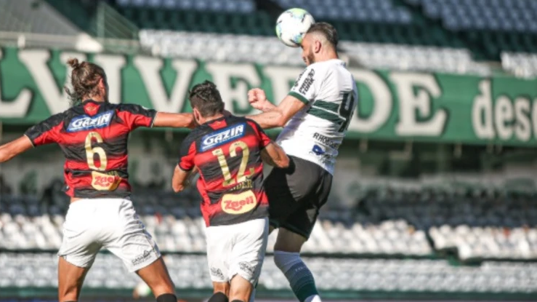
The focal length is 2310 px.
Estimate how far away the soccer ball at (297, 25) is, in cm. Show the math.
Endpoints: (304, 9), (283, 43)
Real size: about 28.9 cm
Apparent size = sqrt((304 - 283)^2 + (43 - 9)^2) = 40 px
Distance from the camera = focal length * real size / apparent size = 2310 * 28.9 / 40 = 1669.0 cm
